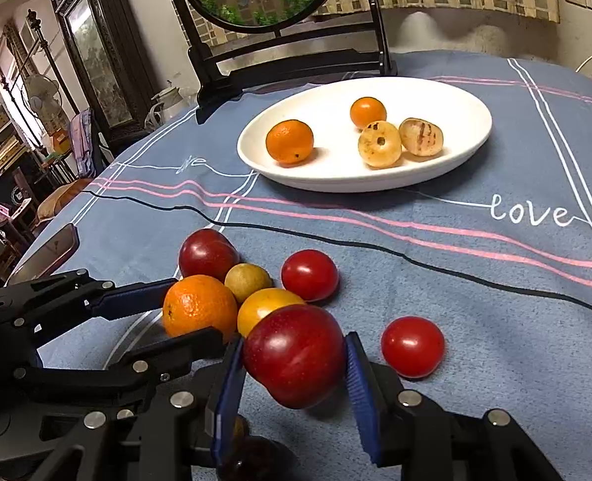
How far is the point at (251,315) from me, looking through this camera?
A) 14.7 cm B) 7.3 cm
A)

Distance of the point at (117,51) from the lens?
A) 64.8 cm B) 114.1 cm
B)

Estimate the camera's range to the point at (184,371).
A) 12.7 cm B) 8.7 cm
A)

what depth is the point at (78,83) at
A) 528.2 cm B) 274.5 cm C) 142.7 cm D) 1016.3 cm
C)

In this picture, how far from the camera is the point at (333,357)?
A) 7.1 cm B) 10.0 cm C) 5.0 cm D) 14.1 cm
B)

